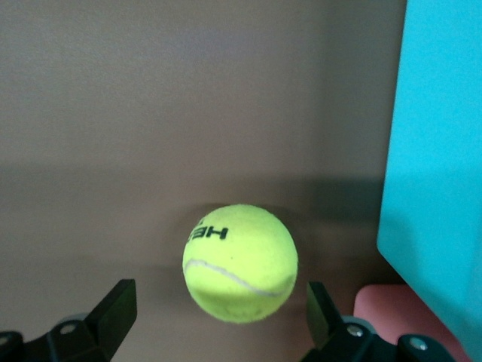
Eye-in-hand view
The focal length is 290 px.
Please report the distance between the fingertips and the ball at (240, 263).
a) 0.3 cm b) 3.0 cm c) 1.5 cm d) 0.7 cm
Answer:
b) 3.0 cm
